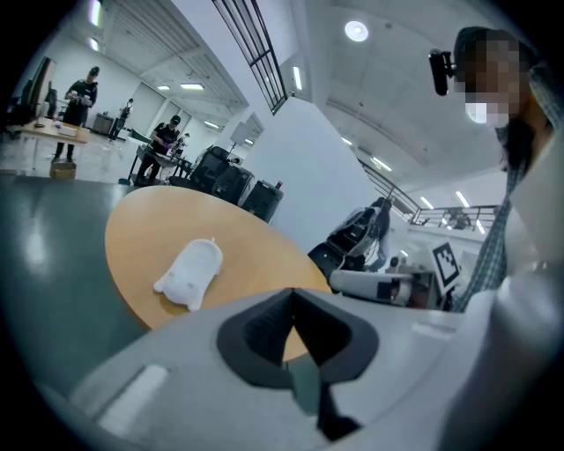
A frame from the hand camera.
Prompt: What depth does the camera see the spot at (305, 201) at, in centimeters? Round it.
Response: About 259 cm.

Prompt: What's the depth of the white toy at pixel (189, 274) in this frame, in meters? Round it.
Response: About 0.19 m.

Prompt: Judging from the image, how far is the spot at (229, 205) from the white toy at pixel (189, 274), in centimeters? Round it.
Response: 67 cm or so.

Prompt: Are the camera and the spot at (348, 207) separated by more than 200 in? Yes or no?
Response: no

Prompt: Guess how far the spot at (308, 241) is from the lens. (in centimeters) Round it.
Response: That's 262 cm.

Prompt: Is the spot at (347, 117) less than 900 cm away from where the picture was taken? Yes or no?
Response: yes

